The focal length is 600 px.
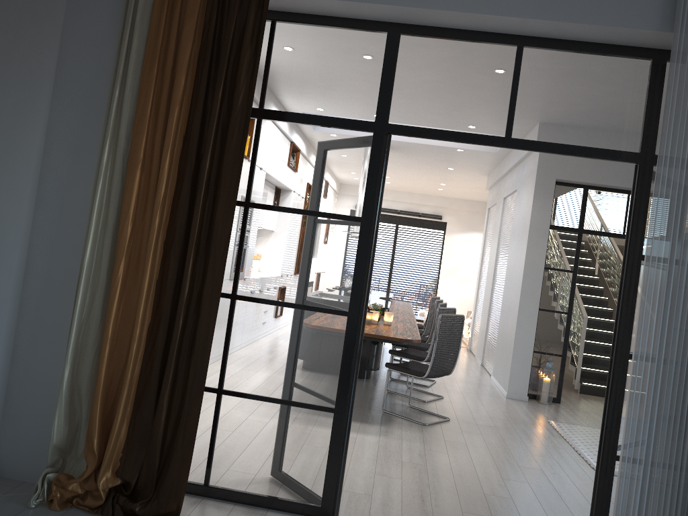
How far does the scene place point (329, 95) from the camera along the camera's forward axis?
3.27 meters

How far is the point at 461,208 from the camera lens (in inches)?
611

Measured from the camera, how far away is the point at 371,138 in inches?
128

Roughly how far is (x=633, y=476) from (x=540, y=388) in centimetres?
452

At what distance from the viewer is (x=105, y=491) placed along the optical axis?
291cm

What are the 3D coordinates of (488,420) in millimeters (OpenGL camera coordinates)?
(1424, -1763, -5884)

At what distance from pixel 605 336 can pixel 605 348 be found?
0.34 m

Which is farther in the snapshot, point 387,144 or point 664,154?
point 387,144

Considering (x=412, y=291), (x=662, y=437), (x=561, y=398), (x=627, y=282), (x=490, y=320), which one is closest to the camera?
(x=662, y=437)

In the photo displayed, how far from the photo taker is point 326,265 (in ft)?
10.6

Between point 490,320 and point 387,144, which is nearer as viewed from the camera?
point 387,144

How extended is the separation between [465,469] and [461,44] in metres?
2.94

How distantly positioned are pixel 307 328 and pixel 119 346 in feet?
3.16

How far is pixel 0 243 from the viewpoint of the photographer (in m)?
2.95

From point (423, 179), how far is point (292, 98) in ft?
32.7

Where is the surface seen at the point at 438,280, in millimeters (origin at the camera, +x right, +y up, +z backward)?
(2489, -1005, -15702)

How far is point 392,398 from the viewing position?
20.5 feet

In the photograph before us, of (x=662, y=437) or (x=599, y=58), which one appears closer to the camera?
(x=662, y=437)

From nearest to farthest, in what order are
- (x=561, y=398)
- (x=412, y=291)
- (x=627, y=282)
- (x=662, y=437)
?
(x=662, y=437)
(x=627, y=282)
(x=561, y=398)
(x=412, y=291)

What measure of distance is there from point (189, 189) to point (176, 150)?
0.76ft

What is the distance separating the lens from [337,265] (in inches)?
127

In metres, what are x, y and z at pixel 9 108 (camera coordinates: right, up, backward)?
(-1.62, 0.65, -2.88)

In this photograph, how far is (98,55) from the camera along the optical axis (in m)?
3.18
